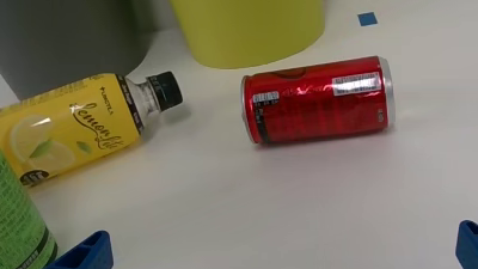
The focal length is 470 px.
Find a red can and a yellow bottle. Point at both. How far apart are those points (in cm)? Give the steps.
Red can: pixel (357, 96), depth ~ 31.9 cm
Yellow bottle: pixel (38, 139), depth ~ 34.3 cm
Gap in the image plane ~ 23.3 cm
Depth gap = 34.3 - 31.9 = 2.4 cm
Distance = sqrt(gap in the image plane**2 + depth gap**2) = sqrt(23.3**2 + 2.4**2) = 23.4 cm
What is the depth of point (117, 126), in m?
0.365
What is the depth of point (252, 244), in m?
0.274
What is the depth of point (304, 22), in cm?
48.8
